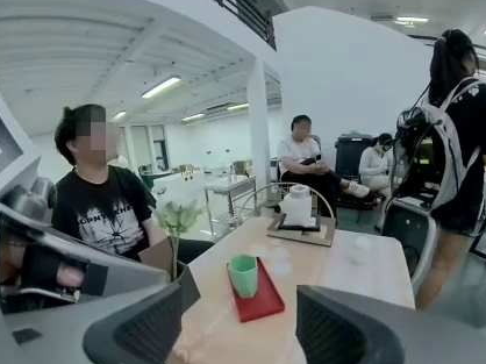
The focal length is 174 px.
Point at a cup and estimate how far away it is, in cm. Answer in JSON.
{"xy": [243, 275], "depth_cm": 34.7}
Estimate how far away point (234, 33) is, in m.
1.847
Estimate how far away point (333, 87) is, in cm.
249.5
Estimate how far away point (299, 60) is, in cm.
264.1
